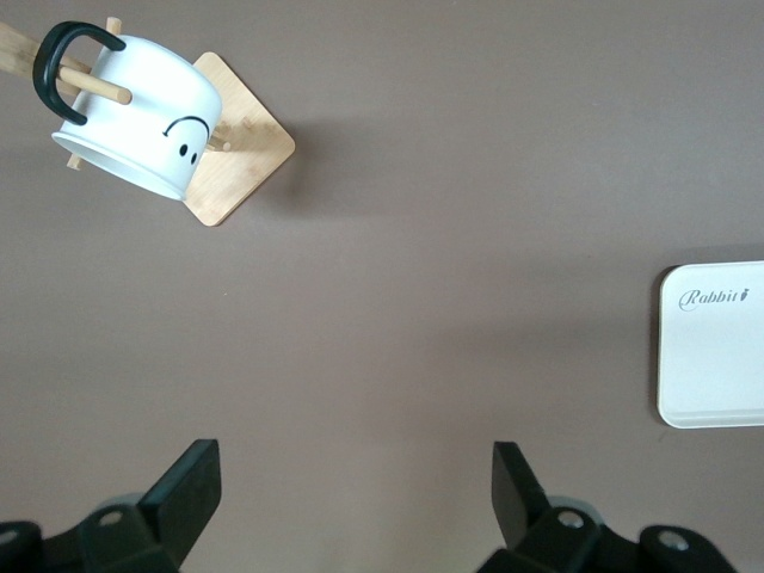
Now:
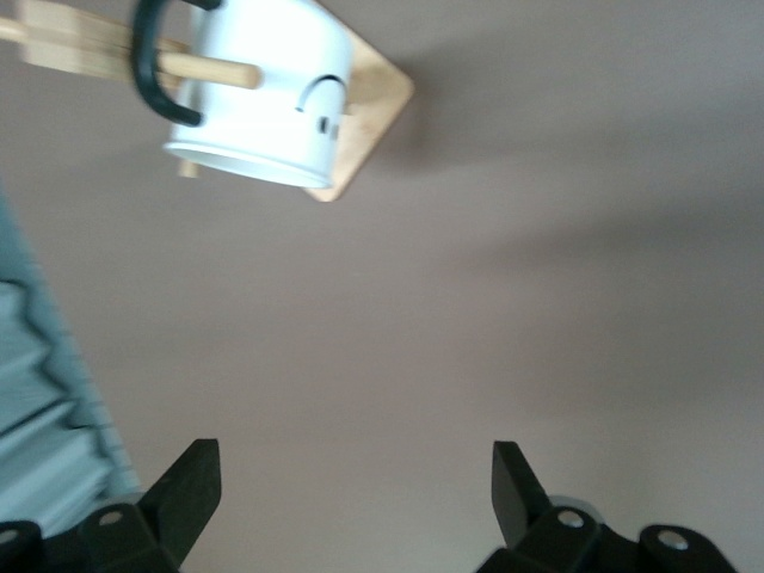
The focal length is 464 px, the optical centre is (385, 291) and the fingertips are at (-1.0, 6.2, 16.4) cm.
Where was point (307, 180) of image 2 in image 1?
[166, 189]
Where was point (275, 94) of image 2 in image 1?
[145, 116]
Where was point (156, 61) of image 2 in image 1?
[58, 71]
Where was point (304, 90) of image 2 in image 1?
[173, 122]
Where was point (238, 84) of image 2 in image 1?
[113, 99]
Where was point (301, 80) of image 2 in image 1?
[172, 114]
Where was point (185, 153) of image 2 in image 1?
[70, 145]
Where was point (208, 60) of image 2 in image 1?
[97, 79]
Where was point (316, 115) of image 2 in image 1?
[179, 141]
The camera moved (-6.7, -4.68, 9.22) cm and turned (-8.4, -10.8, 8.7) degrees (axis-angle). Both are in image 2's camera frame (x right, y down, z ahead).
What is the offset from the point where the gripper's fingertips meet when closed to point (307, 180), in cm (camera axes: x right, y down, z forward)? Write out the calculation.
In image 1: (166, 189)
Lens distortion: small
With the camera's turn undone = (166, 189) rotated by (8.4, 10.8, -8.7) degrees = (242, 152)
Disparity in x = 242 - 307 = -65 px
Pixels from centre = 242 - 385 = -143 px
Depth = (focal length * move right - pixels from centre * move ahead) / disparity = (464 * (-6.7) - (-143) * 9.22) / (-65) = (-3108.8 - (-1318.46)) / (-65) = -1790.34 / (-65) = 27.5 cm
Right of the camera = (x - centre x) * depth / focal length = (307 - 385) * 27.5 / 464 = -4.6 cm
Down from the camera = (y - centre y) * depth / focal length = (180 - 291) * 27.5 / 464 = -6.6 cm
Offset = (right, down, depth) - fingertips = (-4.6, -6.6, 27.5) - (-1.0, 6.2, 16.4) = (-3.6, -12.8, 11.1) cm
Would the fingertips close on that exact spot? no
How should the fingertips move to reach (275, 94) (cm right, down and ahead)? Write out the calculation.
In image 1: (145, 116)
Lens distortion: small
With the camera's turn undone = (145, 116) rotated by (8.4, 10.8, -8.7) degrees = (209, 84)
Disparity in x = 209 - 275 = -66 px
Pixels from centre = 209 - 385 = -176 px
Depth = (focal length * move right - pixels from centre * move ahead) / disparity = (464 * (-6.7) - (-176) * 9.22) / (-66) = (-3108.8 - (-1622.72)) / (-66) = -1486.08 / (-66) = 22.5 cm
Right of the camera = (x - centre x) * depth / focal length = (275 - 385) * 22.5 / 464 = -5.3 cm
Down from the camera = (y - centre y) * depth / focal length = (94 - 291) * 22.5 / 464 = -9.6 cm
Offset = (right, down, depth) - fingertips = (-5.3, -9.6, 22.5) - (-1.0, 6.2, 16.4) = (-4.3, -15.8, 6.1) cm
Would the fingertips close on that exact spot? no
